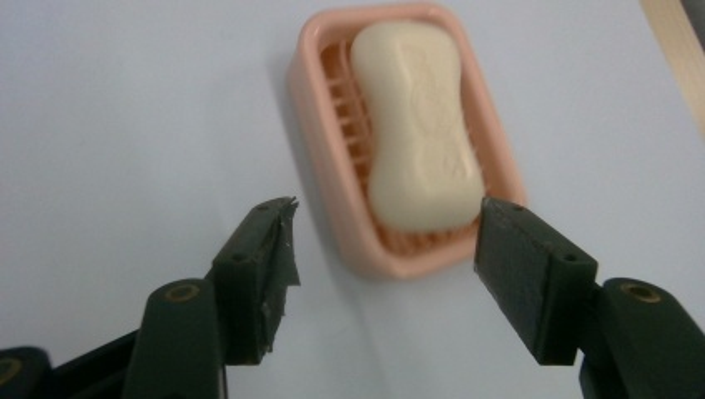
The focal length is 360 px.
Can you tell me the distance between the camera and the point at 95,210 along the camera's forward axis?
0.483 feet

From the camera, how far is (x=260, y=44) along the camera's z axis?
0.587ft

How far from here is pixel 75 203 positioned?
0.146 meters

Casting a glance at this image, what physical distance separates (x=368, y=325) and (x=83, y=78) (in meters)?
0.167

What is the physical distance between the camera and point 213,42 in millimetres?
173

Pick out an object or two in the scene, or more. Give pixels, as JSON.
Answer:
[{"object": "dish", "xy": [399, 256]}, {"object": "bar", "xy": [419, 125]}]

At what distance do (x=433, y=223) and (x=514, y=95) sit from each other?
11.7cm

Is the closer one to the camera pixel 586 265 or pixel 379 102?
pixel 586 265

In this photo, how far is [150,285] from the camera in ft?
0.485

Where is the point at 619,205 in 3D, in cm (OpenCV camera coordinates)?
(16.5, 0.4, 22.2)

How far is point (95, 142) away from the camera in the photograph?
0.498 feet

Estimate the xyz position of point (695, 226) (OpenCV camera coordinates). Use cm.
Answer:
(22.5, 1.8, 23.5)

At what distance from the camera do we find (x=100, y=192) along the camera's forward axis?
0.149m

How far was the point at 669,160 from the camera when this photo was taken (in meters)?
0.240

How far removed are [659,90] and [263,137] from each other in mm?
272

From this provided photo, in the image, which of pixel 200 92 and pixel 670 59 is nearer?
pixel 200 92

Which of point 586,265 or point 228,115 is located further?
point 228,115

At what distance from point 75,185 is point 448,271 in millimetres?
173
